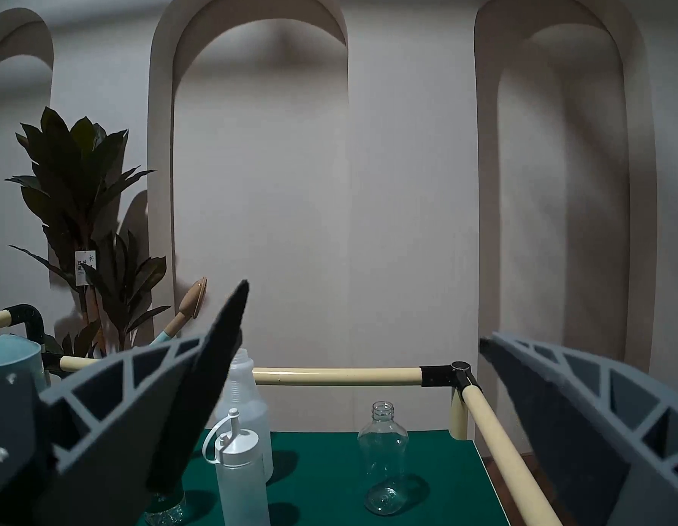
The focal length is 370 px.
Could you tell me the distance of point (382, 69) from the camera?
1336mm

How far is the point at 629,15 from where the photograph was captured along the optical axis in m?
1.247

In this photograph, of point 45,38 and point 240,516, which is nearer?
point 240,516

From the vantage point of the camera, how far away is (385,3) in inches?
51.33

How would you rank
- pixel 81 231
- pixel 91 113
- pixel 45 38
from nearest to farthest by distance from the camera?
pixel 81 231 < pixel 91 113 < pixel 45 38

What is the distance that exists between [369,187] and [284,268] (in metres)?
0.524

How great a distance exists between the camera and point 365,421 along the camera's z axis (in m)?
1.503

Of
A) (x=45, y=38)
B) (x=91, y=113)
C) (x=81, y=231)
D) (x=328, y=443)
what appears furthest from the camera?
(x=45, y=38)

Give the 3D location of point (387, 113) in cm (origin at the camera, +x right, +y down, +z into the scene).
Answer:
(17.9, -56.3, 135.5)

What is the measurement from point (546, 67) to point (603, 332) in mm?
1253

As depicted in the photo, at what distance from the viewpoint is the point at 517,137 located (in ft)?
4.977

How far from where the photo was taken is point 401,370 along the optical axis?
58.9cm

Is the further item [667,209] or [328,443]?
[667,209]

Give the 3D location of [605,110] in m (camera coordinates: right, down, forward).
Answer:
(1.221, -0.687, 1.472)

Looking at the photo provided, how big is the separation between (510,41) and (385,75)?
2.183ft

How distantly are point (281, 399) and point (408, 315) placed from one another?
0.651m

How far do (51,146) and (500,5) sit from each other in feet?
6.180

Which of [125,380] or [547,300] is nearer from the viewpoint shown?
[125,380]

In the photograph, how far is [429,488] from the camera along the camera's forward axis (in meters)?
0.482

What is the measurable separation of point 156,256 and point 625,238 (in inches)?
81.44

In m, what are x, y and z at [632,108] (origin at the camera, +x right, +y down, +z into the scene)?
(1.320, -0.681, 1.406)

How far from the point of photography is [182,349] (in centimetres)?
9.2

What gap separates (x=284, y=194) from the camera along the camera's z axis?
159.1cm
